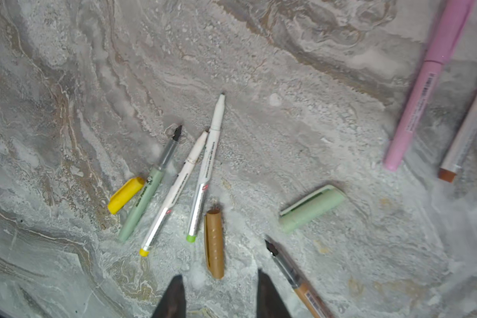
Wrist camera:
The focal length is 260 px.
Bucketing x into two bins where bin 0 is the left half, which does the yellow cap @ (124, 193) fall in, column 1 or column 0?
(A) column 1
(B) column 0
B

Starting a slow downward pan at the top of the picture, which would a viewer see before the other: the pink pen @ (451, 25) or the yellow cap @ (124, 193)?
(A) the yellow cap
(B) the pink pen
B

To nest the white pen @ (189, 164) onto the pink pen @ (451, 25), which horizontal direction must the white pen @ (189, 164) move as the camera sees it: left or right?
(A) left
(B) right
B

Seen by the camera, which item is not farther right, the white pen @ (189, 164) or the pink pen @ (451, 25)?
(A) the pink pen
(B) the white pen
B

